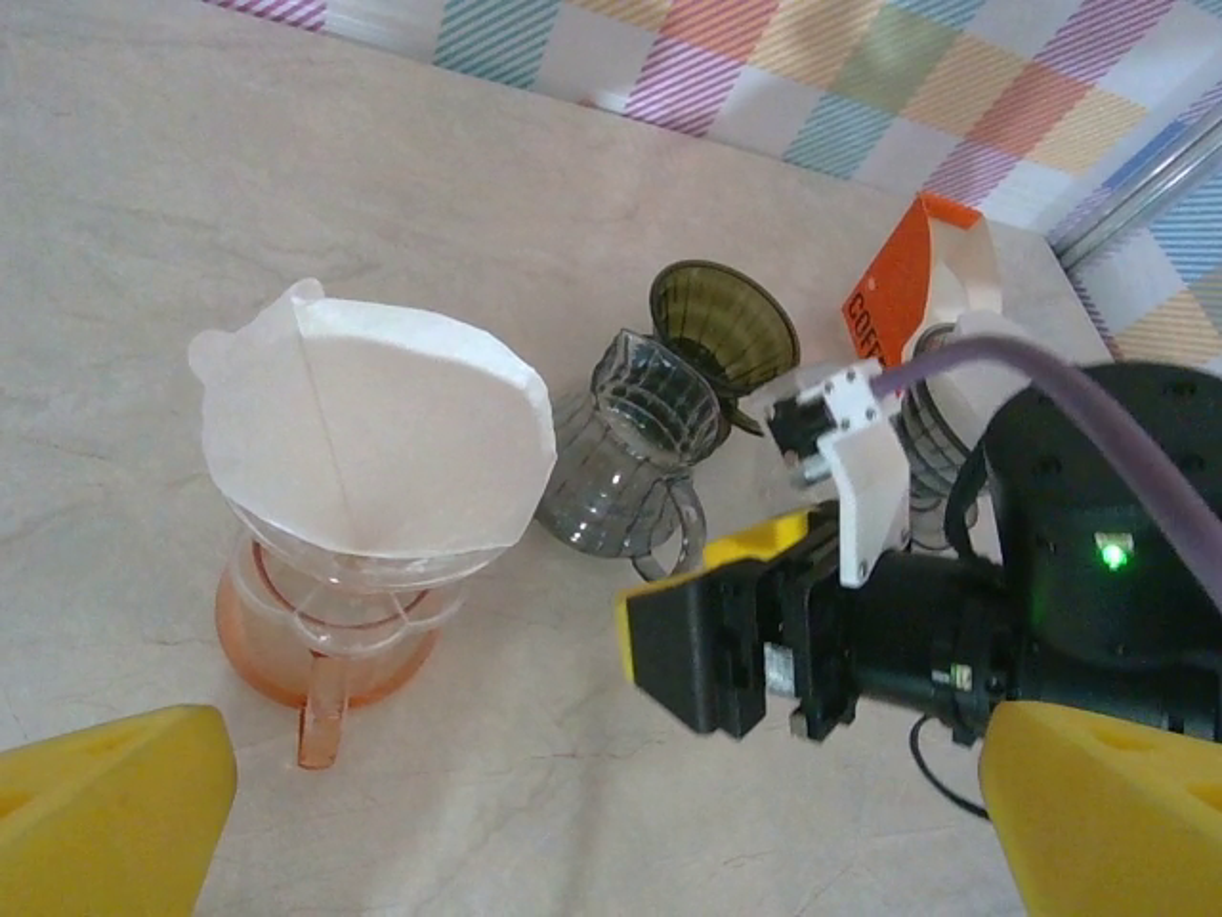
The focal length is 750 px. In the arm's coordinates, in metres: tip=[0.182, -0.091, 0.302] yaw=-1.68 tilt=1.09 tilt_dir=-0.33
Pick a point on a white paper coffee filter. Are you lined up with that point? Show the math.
White paper coffee filter: at (373, 438)
Spot straight below the gripper: (339, 898)
Error right in the image ~ -0.030 m (measured in the arm's xy plane; from this camera angle, the point appears right of the landing spot)
Error up in the image ~ 0.123 m
Image right, in the arm's axes = (cos(yaw), sin(yaw)) = (cos(-1.68), sin(-1.68)) = (-0.109, -0.994)
Image up, in the arm's axes = (-sin(yaw), cos(yaw)) = (0.994, -0.109)
Move = error right * image right + error up * image up = -0.030 * (-0.109, -0.994) + 0.123 * (0.994, -0.109) = (0.126, 0.016) m
Goal = tip + move = (0.182, -0.091) + (0.126, 0.016) = (0.308, -0.075) m
Length of the move = sqrt(0.126**2 + 0.016**2) = 0.127 m
Lined up (within 0.02 m)? 0.127 >= 0.02, so no
